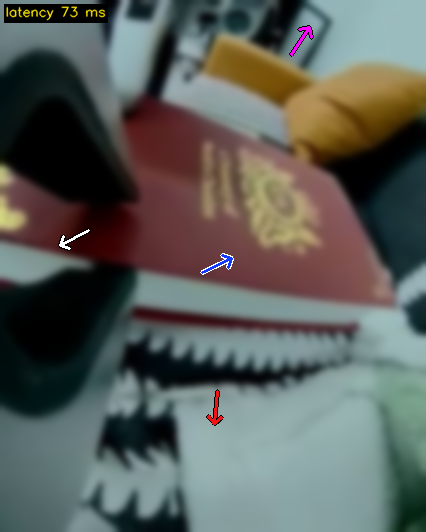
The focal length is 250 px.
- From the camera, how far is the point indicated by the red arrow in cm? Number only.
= 14.7
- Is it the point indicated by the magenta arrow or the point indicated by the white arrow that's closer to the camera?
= point indicated by the white arrow
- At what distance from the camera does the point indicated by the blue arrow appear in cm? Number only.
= 12.2
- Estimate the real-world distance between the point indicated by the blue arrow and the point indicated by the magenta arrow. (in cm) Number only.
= 226.1
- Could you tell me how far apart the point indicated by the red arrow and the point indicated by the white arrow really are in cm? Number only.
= 13.1
